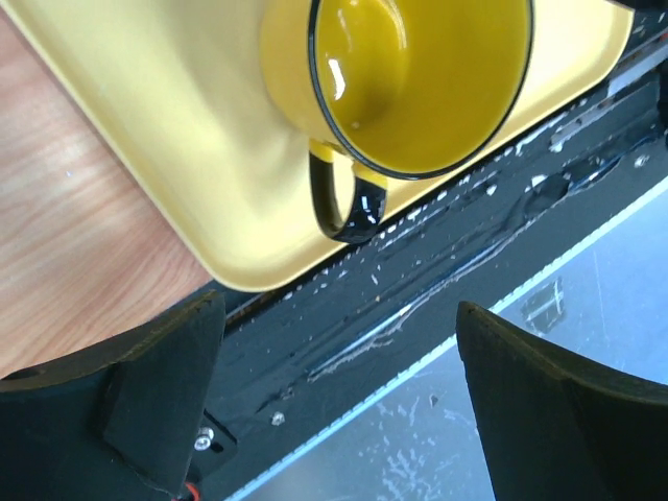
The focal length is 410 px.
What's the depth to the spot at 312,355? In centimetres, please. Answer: 27.8 centimetres
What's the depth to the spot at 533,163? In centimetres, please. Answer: 29.2 centimetres
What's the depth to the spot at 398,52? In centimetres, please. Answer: 20.5 centimetres
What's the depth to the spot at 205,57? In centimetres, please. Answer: 18.3 centimetres
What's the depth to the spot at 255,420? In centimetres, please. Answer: 27.7 centimetres
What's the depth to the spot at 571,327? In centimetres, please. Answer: 38.9 centimetres
